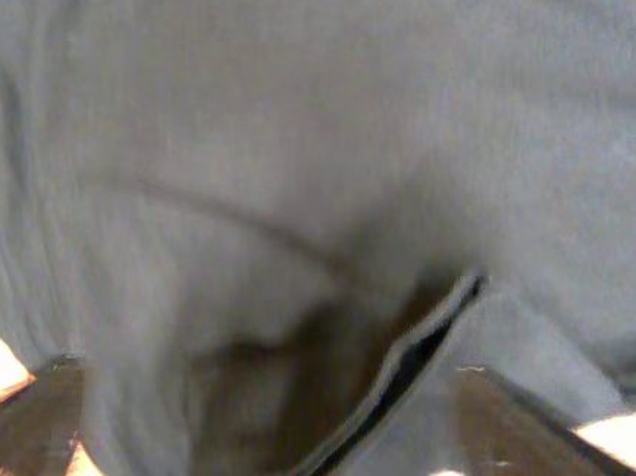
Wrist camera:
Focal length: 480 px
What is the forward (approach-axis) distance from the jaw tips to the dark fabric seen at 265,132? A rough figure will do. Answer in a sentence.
Projected onto the approach axis, the distance from the fingertips to the dark fabric seen at 265,132 comes to 14 centimetres.
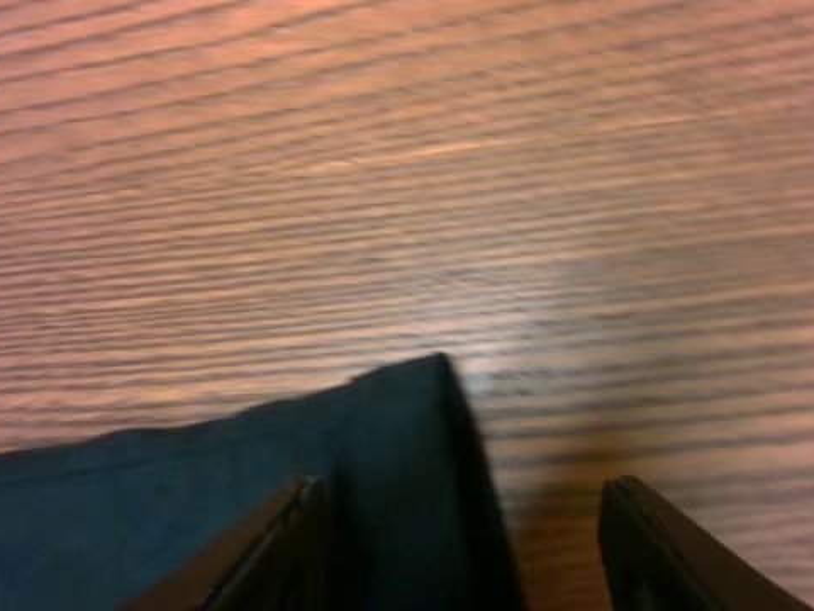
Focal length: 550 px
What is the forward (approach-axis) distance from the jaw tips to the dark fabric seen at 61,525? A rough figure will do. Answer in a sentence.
Projected onto the approach axis, the distance from the fingertips to the dark fabric seen at 61,525 comes to 2 centimetres.
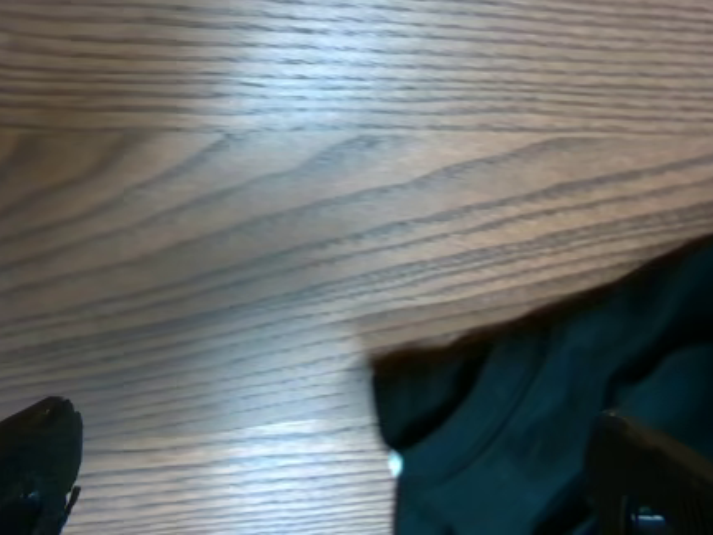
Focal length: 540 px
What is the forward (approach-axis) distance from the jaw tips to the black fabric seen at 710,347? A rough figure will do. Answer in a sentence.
Projected onto the approach axis, the distance from the fingertips to the black fabric seen at 710,347 comes to 15 centimetres.
